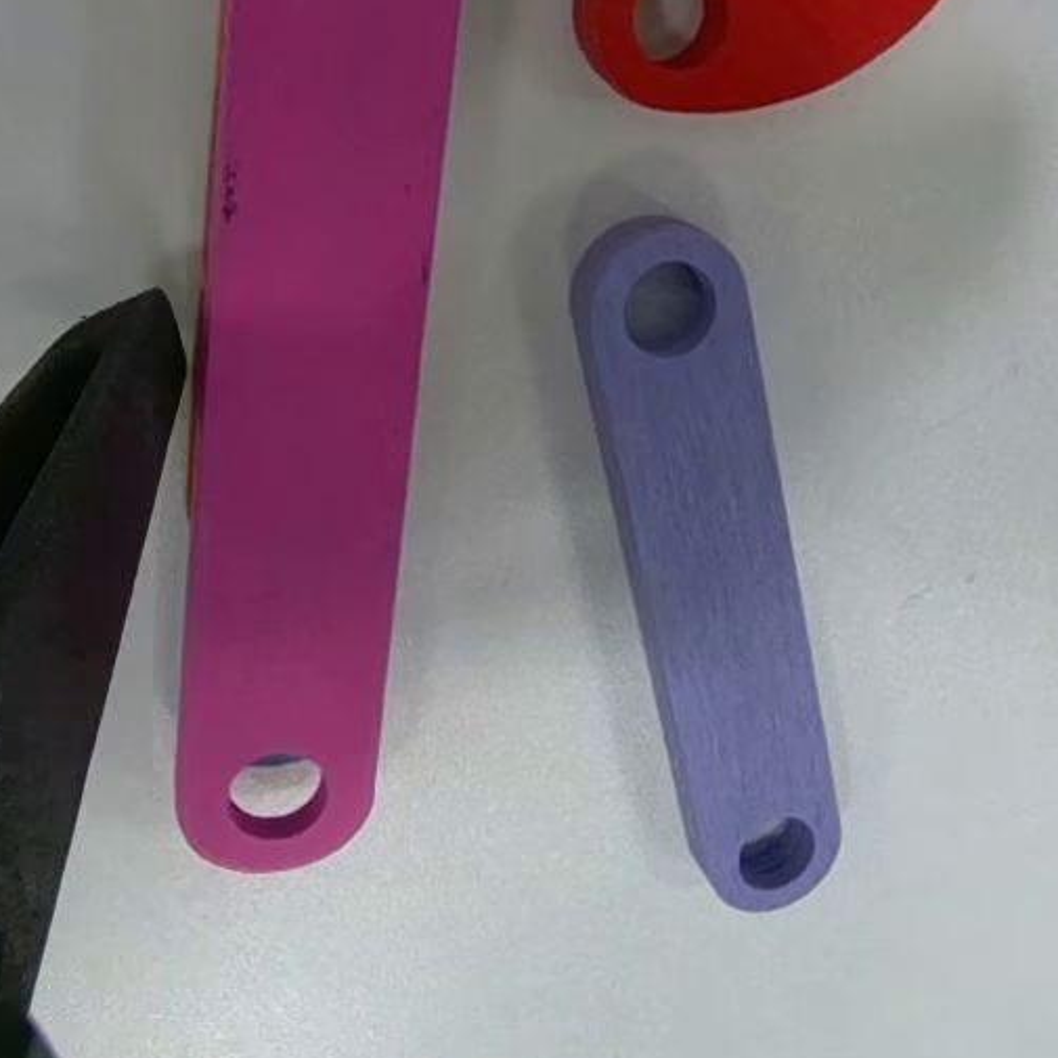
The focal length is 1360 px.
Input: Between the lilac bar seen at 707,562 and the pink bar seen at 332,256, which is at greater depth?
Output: the lilac bar
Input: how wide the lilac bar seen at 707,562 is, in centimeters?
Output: about 1.9 cm
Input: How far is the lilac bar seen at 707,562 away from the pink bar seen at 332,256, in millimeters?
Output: about 54 mm
